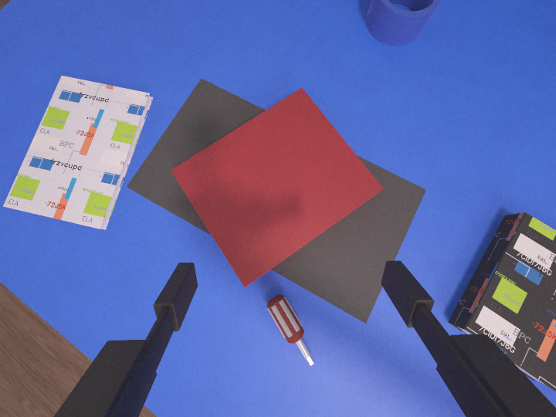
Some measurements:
1. How far into the scene is pixel column 265, row 178, counting from the camera? Use a full sentence.
In this image, the depth of pixel column 265, row 178 is roughly 296 mm.
2. Give the depth of the screwdriver at column 289, row 324 relative to the camera. Use a full sentence.
Measured from the camera, the screwdriver at column 289, row 324 is 273 mm away.
3. Give me the depth of the book at column 516, row 296. Use a full sentence.
The range from the camera to the book at column 516, row 296 is 274 mm.
4. Could you check if the box at column 275, row 184 is closer to the camera than 100 mm?
no
